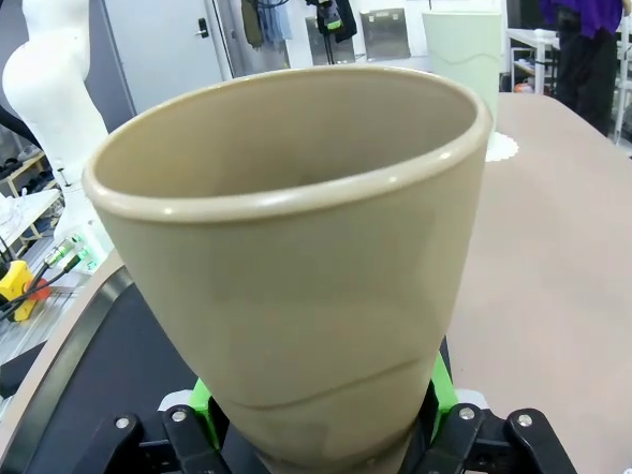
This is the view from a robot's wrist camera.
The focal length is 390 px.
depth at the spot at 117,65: 139.0 inches.
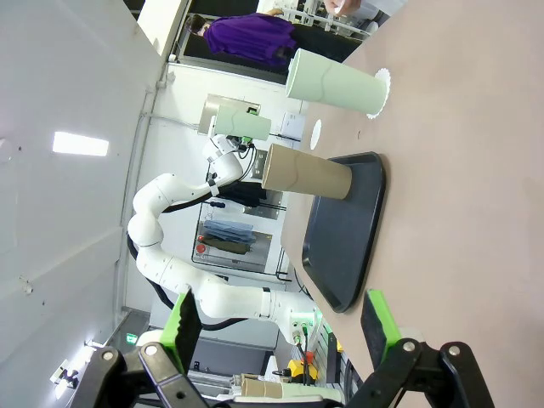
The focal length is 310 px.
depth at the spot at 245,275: 171.3 inches.
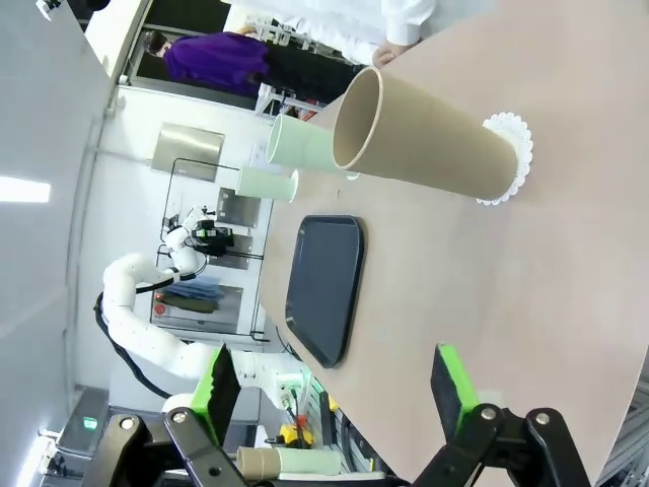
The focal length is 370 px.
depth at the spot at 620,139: 8.1 inches.
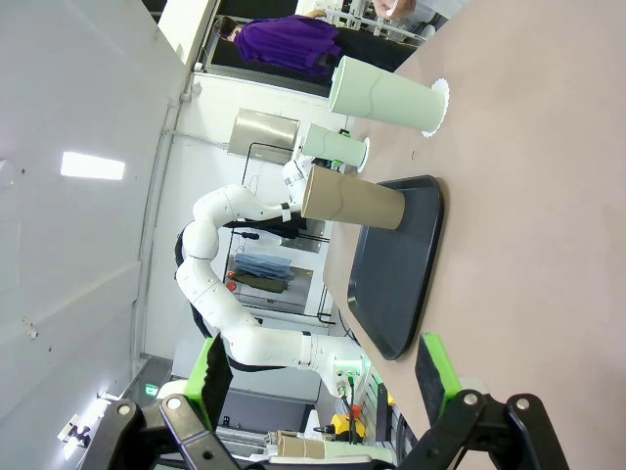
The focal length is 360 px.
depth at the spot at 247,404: 178.4 inches.
